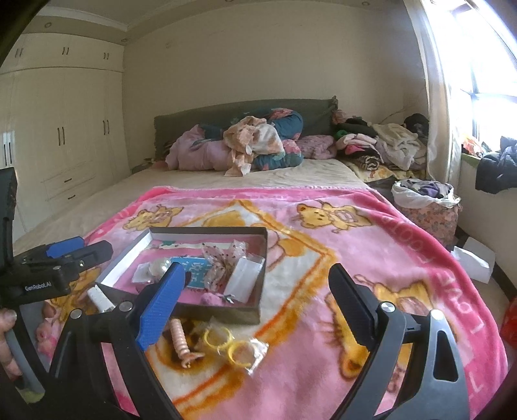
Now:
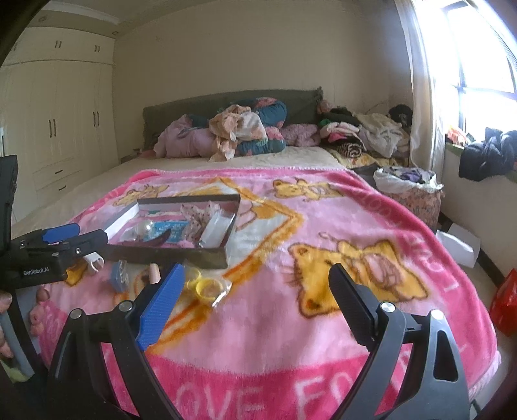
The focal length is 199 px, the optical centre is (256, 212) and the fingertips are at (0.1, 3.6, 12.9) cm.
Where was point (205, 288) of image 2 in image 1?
[238, 353]
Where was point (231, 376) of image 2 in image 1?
out of view
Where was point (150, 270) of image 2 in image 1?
[171, 325]
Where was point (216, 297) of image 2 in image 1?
[252, 363]
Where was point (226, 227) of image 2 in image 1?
[255, 275]
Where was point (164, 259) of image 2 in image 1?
[187, 313]
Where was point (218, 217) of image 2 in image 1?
[246, 262]
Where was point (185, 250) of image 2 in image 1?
[212, 307]
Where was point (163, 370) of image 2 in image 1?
out of view
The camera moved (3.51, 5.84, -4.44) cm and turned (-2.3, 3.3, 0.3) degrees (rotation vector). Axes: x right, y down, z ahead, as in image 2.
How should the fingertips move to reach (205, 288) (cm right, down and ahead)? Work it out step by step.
Match in image 1: (238, 353)
Lens distortion: too large to triangulate
Depth by eye: about 23.6 cm
Right of the camera: about -6.6 cm
Down from the camera: about 9.8 cm
Offset = (right, down, depth) - fingertips = (-6.6, 9.8, 23.6) - (0.1, 3.6, 12.9) = (-6.7, 6.2, 10.7) cm
Between the fingers? no
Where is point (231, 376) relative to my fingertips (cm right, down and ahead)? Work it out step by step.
Match in image 1: out of view, so can't triangulate
Depth by eye: about 14.2 cm
Right of the camera: about -2.4 cm
Down from the camera: about 15.8 cm
Offset = (right, down, depth) - fingertips = (-2.4, 15.8, 14.2) - (0.1, 3.6, 12.9) = (-2.5, 12.2, 1.3) cm
Between the fingers? no
